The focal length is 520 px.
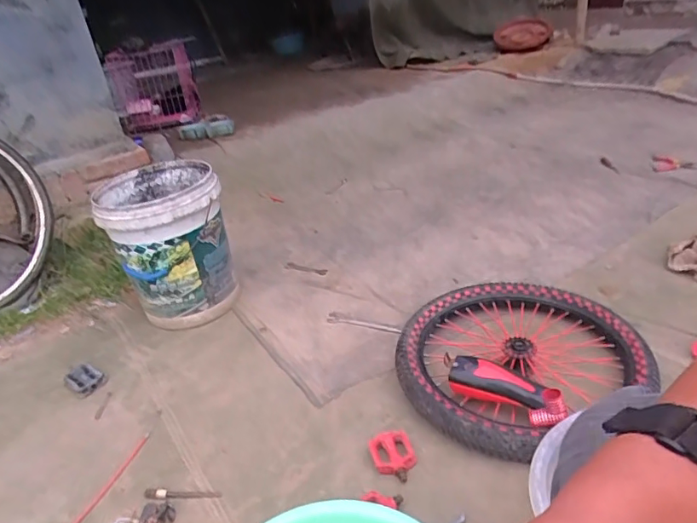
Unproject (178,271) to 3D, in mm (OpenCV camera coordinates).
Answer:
(-425, 24, 1296)

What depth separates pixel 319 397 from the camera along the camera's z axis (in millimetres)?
1104

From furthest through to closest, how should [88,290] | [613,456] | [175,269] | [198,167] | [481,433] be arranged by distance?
[88,290]
[198,167]
[175,269]
[481,433]
[613,456]

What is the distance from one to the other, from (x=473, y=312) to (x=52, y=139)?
152.4 centimetres

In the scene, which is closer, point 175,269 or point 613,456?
point 613,456

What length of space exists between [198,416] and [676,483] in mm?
1000

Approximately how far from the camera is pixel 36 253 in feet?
5.413

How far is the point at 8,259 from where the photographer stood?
162.1 centimetres

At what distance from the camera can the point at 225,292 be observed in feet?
4.625

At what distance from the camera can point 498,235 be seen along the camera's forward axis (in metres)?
1.547

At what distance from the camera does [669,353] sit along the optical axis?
39.88 inches

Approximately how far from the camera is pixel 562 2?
2.111 metres

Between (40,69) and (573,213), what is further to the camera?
(40,69)

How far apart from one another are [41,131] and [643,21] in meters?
2.258

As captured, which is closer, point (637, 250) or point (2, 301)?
point (637, 250)

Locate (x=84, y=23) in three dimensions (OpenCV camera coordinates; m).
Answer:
(-0.856, -0.773, 1.685)

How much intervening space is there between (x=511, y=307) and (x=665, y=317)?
0.310 metres

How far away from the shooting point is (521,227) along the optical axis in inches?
59.06

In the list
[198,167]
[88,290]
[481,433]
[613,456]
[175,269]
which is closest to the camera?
[613,456]

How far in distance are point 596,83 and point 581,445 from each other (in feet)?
6.540

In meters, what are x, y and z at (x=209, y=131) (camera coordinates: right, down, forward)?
(-0.658, -0.614, 2.452)

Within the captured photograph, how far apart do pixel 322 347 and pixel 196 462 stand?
387mm

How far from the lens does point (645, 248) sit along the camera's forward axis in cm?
133.1
